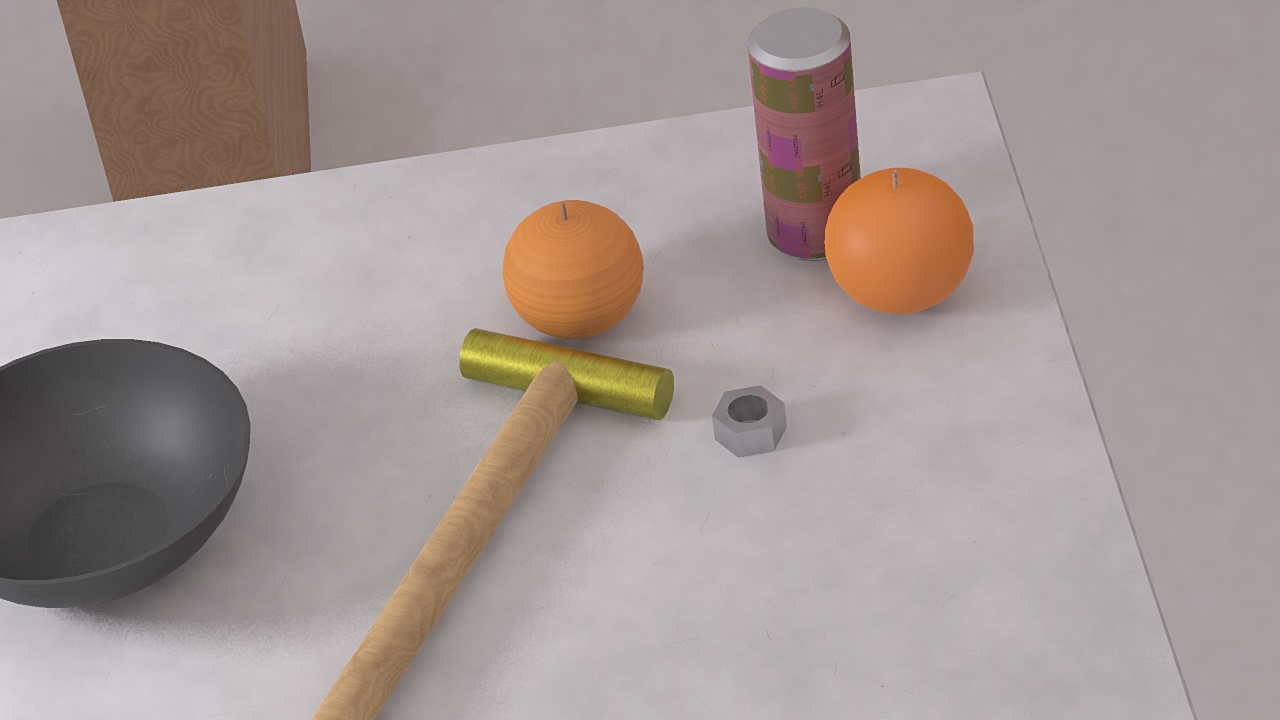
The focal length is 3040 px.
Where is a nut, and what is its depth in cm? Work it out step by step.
Pixel: (745, 410)
Edges: (713, 427), (785, 415)
Size in pixels = √((785 − 713)² + (427 − 415)²) = 73 px
Physical size ≈ 3.7 cm
Depth = focal length × physical size / size in pixels = 3040 × 3.7 / 73 = 154.1 cm
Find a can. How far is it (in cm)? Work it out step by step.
Pixel: (803, 124)
Edges: (757, 137), (856, 130)
Size in pixels = √((856 − 757)² + (137 − 130)²) = 99 px
Physical size ≈ 5.2 cm
Depth = focal length × physical size / size in pixels = 3040 × 5.2 / 99 = 159.7 cm
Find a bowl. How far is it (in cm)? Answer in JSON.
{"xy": [112, 467], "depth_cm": 156.2}
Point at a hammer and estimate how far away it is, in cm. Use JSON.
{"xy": [488, 494], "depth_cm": 149.1}
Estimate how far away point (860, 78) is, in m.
3.259
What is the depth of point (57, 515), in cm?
154.2
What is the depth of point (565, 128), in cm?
324.9
